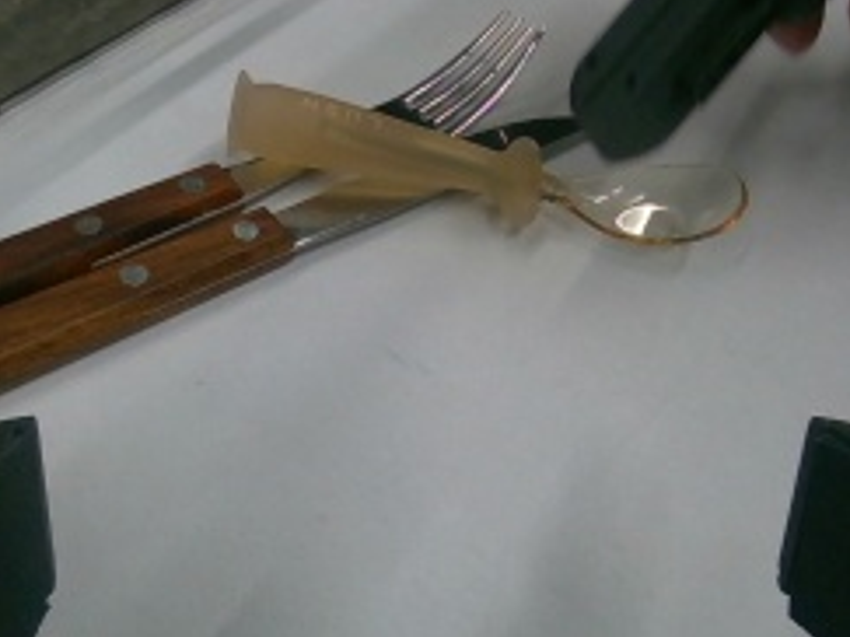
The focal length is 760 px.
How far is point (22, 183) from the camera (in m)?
0.19
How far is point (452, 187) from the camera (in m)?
0.19
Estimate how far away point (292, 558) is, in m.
0.14
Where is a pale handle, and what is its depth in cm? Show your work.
Position in the image: (299, 127)
Opposite edges: (232, 116), (539, 187)
Apparent size = √((539 - 232)² + (187 - 116)²) = 315 px
Actual size ≈ 7.7 cm
Distance = focal length × actual size / apparent size = 760 × 7.7 / 315 = 18.6 cm
